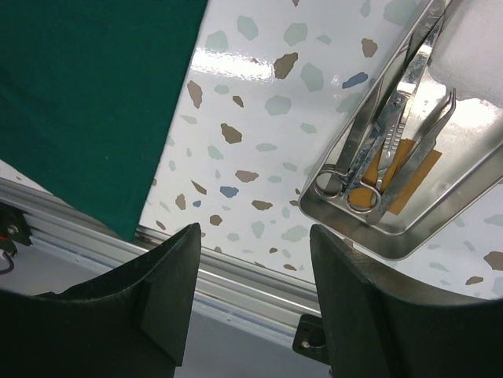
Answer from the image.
> Assuming x increases rightward, does the dark green drape at 93,70 have a smaller x-coordinate than the image's centre pixel?
Yes
> Once the photo is flipped left to right, which side of the frame holds the small rectangular steel tray at 468,168, left or right?
Left
